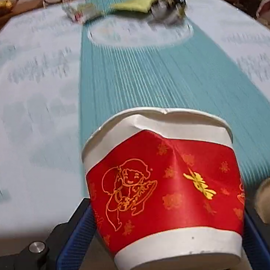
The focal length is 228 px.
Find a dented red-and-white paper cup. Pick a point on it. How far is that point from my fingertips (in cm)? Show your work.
Where the fingertips would meet: pixel (167, 201), depth ~ 13.1 cm
Dented red-and-white paper cup: pixel (164, 191), depth ~ 8.3 cm
Forward = object depth - fingertip depth = 8.3 - 13.1 = -4.8 cm
Right of the fingertips ~ -0.1 cm
Down from the fingertips ~ -1.7 cm
Total distance = sqrt(forward**2 + right**2 + down**2) = sqrt((-4.8)**2 + (-0.1)**2 + (-1.7)**2) = 5.1 cm
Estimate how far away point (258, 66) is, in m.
0.351
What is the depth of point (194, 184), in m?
0.086
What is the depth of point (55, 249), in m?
0.070
